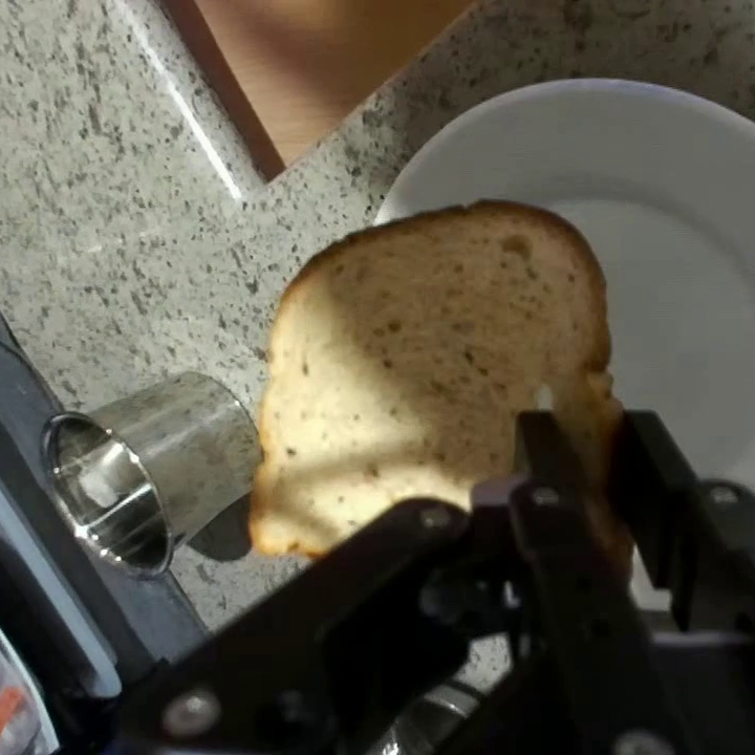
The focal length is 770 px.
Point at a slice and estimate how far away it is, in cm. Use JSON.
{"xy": [419, 367], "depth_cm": 17.2}
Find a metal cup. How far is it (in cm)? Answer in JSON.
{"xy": [158, 461], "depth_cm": 39.5}
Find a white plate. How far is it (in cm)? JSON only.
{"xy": [754, 305], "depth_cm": 27.4}
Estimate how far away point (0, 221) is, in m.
0.50
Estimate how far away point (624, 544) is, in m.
0.15
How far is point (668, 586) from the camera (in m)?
0.14
